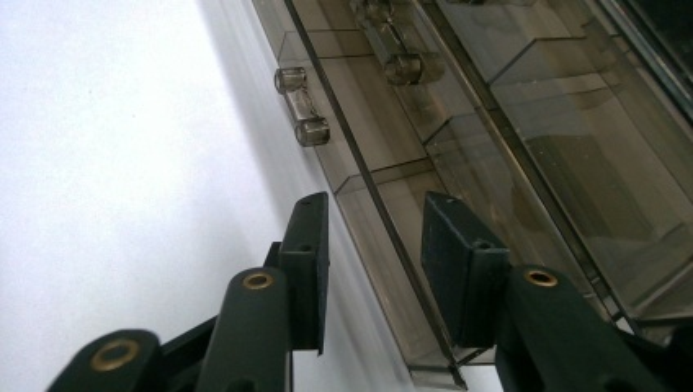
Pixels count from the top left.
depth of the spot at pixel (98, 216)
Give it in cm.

11.9 cm from the camera.

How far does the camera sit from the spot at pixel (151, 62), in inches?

The depth is 5.8 in.

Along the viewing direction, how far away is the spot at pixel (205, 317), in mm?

Maybe 119 mm.

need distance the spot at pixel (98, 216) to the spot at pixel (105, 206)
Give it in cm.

Straight line: 0.4 cm.

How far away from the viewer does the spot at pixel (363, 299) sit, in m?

0.141 m from the camera.

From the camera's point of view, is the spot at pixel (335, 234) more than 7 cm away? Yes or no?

Yes.

